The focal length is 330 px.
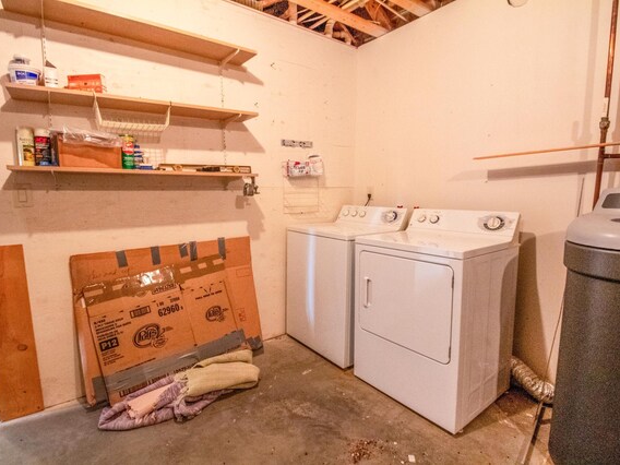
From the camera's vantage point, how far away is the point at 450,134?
2388mm

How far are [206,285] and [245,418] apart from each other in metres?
0.89

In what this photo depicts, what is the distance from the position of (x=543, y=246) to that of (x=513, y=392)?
0.90 meters

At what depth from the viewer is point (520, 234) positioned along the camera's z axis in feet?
6.77

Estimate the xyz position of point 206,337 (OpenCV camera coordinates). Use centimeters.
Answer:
(-70, 71, 221)

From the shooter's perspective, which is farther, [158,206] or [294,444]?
[158,206]

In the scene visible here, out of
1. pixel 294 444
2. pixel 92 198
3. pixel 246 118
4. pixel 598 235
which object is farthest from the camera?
pixel 246 118

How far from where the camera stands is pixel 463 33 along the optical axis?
2.26m

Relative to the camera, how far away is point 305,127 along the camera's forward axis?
2.78m

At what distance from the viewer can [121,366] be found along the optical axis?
6.18 feet

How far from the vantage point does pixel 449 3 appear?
234cm

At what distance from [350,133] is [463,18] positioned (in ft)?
3.92

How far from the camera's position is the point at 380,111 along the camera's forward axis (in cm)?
287

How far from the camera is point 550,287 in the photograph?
1.95 metres

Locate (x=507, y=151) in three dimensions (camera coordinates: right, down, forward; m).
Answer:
(1.25, -0.52, 2.10)

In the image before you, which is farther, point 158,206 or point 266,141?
point 266,141

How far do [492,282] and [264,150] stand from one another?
180 cm

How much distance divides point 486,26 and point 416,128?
2.46ft

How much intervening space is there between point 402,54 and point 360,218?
1.37 meters

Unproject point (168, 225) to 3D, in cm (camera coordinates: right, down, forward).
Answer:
(-96, -5, 219)

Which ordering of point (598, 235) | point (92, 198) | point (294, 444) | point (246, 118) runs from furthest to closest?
point (246, 118) > point (92, 198) > point (294, 444) > point (598, 235)

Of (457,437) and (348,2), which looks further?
(348,2)

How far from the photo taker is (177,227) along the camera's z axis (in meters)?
2.23
